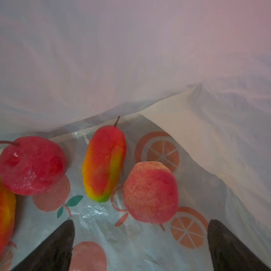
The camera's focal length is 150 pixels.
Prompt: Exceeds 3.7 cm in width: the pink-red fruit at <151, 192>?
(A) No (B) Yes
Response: B

